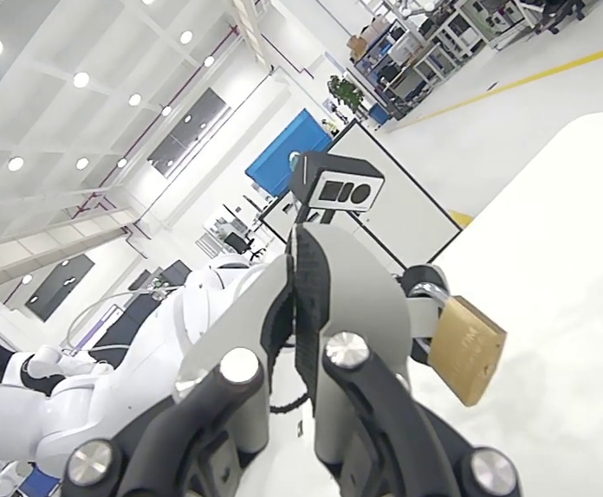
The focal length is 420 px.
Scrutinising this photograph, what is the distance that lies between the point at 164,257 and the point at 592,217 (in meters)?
6.188

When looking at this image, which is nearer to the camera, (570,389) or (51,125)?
(570,389)

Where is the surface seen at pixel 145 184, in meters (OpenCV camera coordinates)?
(-2.429, -1.026, 6.373)

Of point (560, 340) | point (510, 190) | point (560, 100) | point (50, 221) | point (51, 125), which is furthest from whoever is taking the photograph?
point (50, 221)

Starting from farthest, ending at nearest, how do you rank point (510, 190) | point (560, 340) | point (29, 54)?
point (29, 54) > point (510, 190) > point (560, 340)

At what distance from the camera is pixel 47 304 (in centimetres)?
590.2

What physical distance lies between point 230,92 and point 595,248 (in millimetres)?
6561

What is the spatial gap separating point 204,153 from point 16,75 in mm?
2716

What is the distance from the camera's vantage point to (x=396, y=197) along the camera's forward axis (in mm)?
2236

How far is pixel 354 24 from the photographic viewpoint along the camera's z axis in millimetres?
5143

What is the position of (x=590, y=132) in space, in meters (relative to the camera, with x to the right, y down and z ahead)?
(0.368, -0.147, 0.530)

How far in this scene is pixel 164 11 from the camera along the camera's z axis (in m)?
5.111

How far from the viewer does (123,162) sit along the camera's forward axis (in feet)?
20.733

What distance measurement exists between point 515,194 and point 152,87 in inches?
249.13

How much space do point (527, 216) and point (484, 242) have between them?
0.202ft

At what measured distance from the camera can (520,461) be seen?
0.293 meters

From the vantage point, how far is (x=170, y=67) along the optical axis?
231.89 inches

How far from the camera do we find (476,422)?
1.153 feet

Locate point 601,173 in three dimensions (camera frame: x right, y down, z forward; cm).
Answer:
(32.8, -8.2, 45.4)

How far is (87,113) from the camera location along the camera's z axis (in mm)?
5321

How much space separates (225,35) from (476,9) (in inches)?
138.08

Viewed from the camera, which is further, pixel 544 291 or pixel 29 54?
pixel 29 54

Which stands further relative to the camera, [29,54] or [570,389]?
[29,54]
